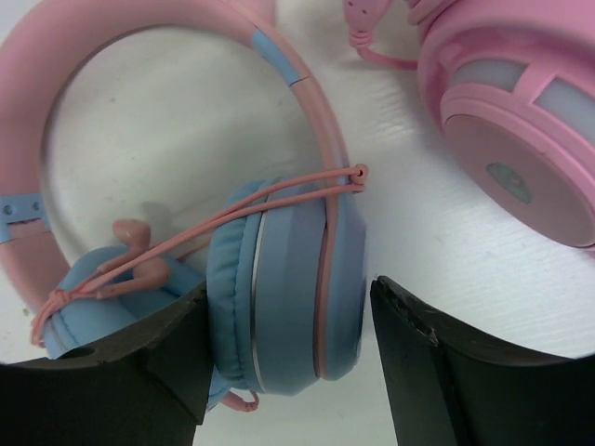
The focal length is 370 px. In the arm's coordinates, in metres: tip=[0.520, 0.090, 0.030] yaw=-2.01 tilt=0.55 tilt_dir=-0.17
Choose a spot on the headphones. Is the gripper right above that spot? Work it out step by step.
Headphones: at (285, 276)
Where the gripper would land: (294, 285)
Offset right in the image ≈ 0.002 m
Offset up in the image ≈ 0.019 m
Image right, in the arm's axes = (cos(yaw), sin(yaw)) = (cos(-2.01), sin(-2.01)) = (-0.425, -0.905)
Image up, in the arm's axes = (-sin(yaw), cos(yaw)) = (0.905, -0.425)
Move = offset right * image right + offset up * image up = 0.002 * (-0.425, -0.905) + 0.019 * (0.905, -0.425) = (0.016, -0.010) m
Goal = tip + move = (0.520, 0.090) + (0.016, -0.010) = (0.536, 0.080) m
Length of the move = sqrt(0.016^2 + (-0.010)^2) = 0.019 m
Lined up (within 0.02 m)? 0.019 < 0.02, so yes
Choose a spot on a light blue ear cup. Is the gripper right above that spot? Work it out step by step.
Light blue ear cup: at (85, 321)
Where the gripper would land: (294, 285)
Offset right in the image ≈ -0.075 m
Offset up in the image ≈ -0.007 m
Image right, in the arm's axes = (cos(yaw), sin(yaw)) = (cos(-2.01), sin(-2.01)) = (-0.425, -0.905)
Image up, in the arm's axes = (-sin(yaw), cos(yaw)) = (0.905, -0.425)
Move = offset right * image right + offset up * image up = -0.075 * (-0.425, -0.905) + (-0.007) * (0.905, -0.425) = (0.026, 0.071) m
Goal = tip + move = (0.520, 0.090) + (0.026, 0.071) = (0.546, 0.161) m
Length of the move = sqrt(0.026^2 + 0.071^2) = 0.076 m
Lined up (within 0.02 m)? 0.076 >= 0.02, so no
